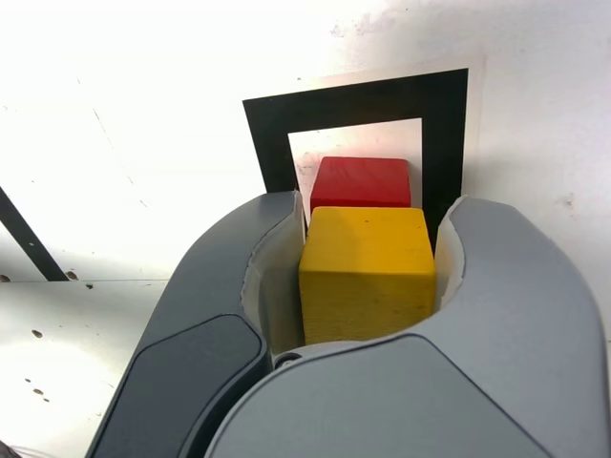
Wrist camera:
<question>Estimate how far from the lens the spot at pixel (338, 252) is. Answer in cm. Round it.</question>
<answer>11 cm.</answer>
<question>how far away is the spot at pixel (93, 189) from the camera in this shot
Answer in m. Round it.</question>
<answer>0.22 m.</answer>
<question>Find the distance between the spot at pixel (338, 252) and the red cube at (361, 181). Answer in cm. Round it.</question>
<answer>6 cm.</answer>
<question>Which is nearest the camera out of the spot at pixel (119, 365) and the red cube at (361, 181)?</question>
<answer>The red cube at (361, 181).</answer>
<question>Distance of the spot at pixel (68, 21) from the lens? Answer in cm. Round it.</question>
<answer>16 cm.</answer>
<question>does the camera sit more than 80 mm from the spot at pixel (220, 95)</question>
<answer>Yep.</answer>
